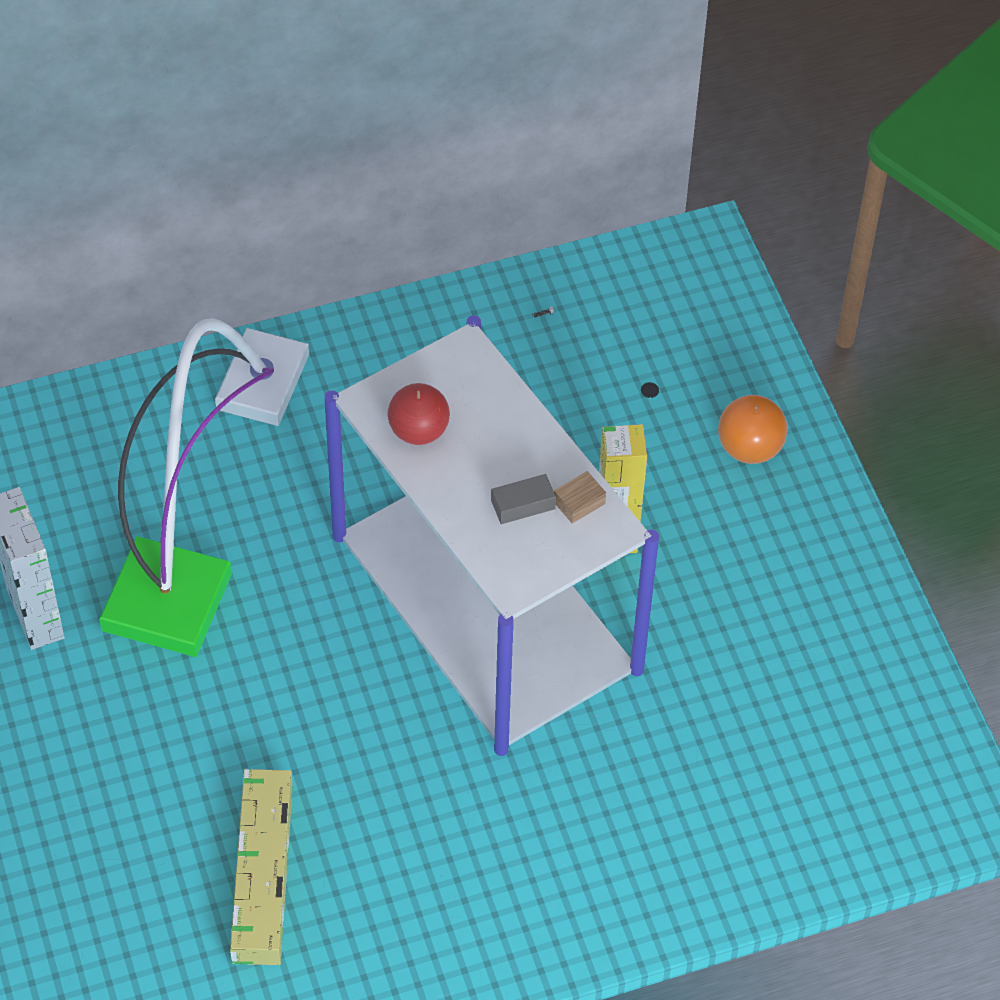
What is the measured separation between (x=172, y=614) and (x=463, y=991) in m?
0.534

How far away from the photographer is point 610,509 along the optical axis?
2.958 metres

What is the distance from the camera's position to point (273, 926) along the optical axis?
9.688 ft

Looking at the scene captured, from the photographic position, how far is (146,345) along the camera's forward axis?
3649mm

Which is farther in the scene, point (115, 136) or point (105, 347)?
point (105, 347)

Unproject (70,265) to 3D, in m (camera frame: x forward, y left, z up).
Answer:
(3.473, 0.513, 0.280)

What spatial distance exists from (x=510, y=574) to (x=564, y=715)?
0.916 feet

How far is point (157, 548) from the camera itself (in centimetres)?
320.9

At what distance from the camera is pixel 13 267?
344.2cm

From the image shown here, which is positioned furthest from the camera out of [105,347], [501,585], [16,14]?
[105,347]

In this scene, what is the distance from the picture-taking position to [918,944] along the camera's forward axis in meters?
3.876

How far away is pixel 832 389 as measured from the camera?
437.3 cm

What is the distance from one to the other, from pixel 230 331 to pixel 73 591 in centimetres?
33.6

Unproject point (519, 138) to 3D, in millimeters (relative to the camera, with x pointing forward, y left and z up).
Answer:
(3555, -24, 442)

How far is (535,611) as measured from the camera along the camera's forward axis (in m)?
3.198

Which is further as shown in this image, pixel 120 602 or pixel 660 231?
pixel 660 231

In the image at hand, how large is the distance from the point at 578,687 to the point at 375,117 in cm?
75.2

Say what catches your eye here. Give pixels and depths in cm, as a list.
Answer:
- box (261, 867): 298.9 cm
